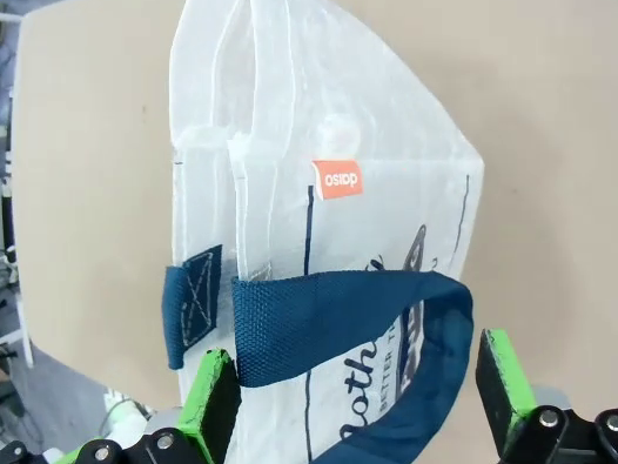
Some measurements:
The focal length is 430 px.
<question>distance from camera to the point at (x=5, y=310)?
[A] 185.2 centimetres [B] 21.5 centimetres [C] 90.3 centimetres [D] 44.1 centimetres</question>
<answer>[A]</answer>
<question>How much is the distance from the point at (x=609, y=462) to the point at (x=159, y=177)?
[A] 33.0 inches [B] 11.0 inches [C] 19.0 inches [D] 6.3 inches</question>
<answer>[C]</answer>
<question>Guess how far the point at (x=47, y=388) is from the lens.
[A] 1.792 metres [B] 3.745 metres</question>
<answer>[A]</answer>
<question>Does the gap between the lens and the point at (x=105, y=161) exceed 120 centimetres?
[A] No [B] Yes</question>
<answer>[A]</answer>
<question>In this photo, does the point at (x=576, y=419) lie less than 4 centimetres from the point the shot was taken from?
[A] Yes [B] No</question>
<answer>[B]</answer>
